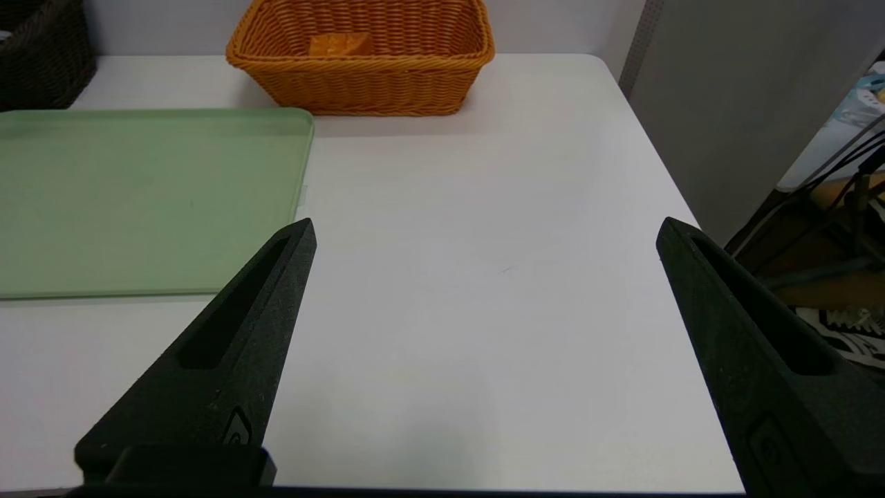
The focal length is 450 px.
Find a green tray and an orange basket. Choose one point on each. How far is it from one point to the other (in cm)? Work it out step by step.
Green tray: at (148, 194), depth ≈ 44.8 cm
Orange basket: at (410, 80), depth ≈ 50.0 cm
Offset across the image ≈ 29.2 cm
Depth offset = 50.0 - 44.8 = 5.2 cm
Total distance = sqrt(offset across the image^2 + depth offset^2) = sqrt(29.2^2 + 5.2^2) = 29.7 cm
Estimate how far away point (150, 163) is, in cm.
48.0
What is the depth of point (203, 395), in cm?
6.8
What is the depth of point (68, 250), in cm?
40.0
